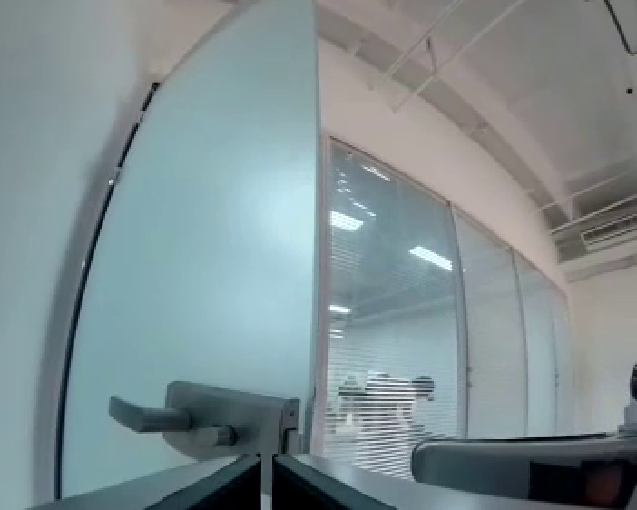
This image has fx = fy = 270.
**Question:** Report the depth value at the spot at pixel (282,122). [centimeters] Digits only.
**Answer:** 31.9

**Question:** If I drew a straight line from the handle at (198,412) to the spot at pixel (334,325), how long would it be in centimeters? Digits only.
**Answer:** 95.8

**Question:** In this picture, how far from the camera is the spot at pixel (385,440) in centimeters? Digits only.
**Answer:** 106.8

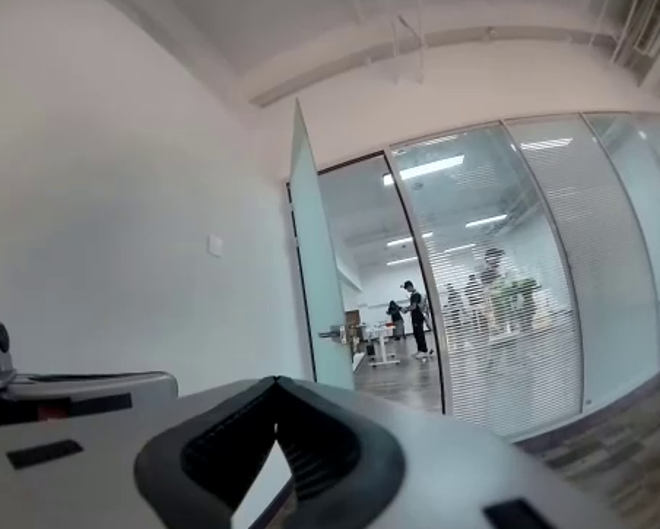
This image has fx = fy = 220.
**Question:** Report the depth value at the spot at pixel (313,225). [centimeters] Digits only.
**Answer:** 113.5

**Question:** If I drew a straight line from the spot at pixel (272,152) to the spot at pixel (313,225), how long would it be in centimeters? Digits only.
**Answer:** 123.9

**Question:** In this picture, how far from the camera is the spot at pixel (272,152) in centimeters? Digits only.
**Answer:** 190.8

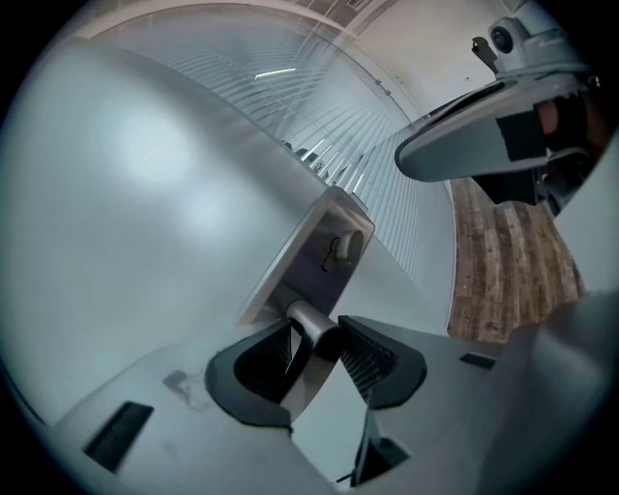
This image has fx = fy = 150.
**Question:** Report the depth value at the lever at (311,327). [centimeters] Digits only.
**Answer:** 8.8

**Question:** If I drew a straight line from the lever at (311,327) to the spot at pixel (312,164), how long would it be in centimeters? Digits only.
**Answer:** 28.2

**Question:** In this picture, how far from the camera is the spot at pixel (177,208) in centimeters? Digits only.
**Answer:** 15.1

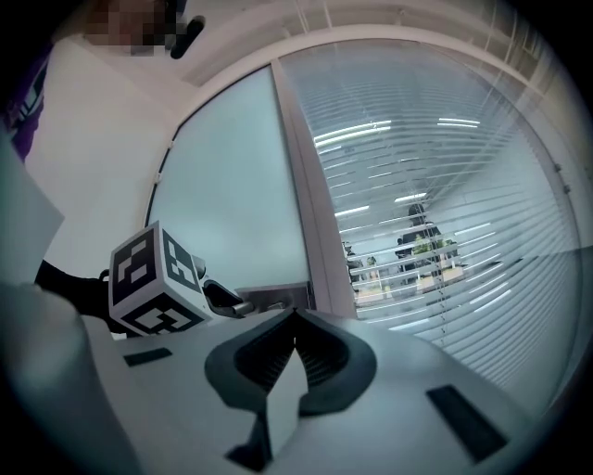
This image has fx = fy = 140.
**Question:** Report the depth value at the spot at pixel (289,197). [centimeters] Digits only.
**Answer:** 28.9

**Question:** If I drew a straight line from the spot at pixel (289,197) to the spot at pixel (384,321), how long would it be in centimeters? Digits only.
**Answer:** 28.9

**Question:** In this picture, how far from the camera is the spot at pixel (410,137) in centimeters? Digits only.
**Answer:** 21.0

